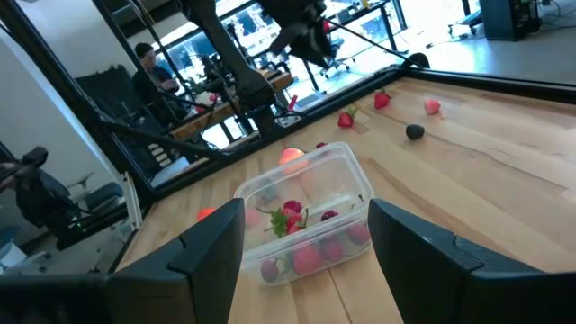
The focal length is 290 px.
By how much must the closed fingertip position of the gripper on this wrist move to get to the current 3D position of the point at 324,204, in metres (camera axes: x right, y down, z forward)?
(0.042, 0.042, 0.306)

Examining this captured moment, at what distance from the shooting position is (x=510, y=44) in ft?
9.556

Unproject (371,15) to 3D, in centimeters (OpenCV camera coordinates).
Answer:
(122.5, -212.2, 424.1)

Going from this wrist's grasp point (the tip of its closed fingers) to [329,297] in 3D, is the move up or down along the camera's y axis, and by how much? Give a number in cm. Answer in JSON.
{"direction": "down", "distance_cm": 11.0}

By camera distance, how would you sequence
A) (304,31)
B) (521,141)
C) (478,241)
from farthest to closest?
1. (304,31)
2. (521,141)
3. (478,241)

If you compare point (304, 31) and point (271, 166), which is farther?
point (271, 166)

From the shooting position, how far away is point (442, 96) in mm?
546

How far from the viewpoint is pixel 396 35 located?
4228mm

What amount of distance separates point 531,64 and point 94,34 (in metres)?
4.382

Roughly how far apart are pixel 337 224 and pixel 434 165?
196mm

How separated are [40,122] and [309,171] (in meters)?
3.555

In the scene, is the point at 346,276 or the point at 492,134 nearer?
the point at 346,276

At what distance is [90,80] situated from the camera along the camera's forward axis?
3.171 m

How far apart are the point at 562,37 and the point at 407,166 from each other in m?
3.230

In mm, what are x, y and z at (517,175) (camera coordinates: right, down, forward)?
(241, 14, 302)

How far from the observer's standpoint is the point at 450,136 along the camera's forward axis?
42.1cm

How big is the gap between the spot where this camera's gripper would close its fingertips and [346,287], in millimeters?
204

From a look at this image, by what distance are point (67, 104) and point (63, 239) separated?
398 millimetres

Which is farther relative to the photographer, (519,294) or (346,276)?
(346,276)

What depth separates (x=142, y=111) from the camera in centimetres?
220.8

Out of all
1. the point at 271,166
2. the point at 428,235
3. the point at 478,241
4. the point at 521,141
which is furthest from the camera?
the point at 271,166

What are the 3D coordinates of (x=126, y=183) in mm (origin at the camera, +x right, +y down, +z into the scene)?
(-394, 52, 717)

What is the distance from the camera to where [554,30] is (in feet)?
8.935

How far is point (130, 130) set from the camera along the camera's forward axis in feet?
2.291

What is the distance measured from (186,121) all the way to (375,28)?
3485 mm

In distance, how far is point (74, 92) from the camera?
63.5 centimetres

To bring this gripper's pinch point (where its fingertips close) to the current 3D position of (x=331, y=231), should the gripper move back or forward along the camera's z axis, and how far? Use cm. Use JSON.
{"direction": "forward", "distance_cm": 15.6}
